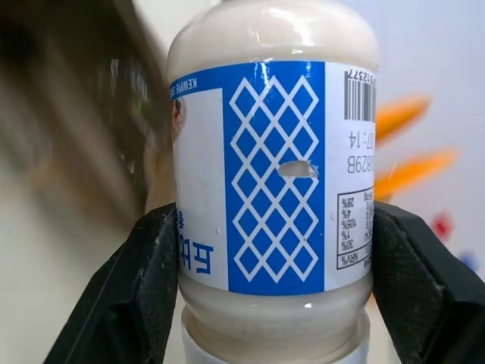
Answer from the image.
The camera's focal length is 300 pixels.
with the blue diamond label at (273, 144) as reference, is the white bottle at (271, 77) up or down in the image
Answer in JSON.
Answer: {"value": "up"}
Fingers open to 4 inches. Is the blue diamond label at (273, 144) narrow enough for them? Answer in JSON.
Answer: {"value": true}
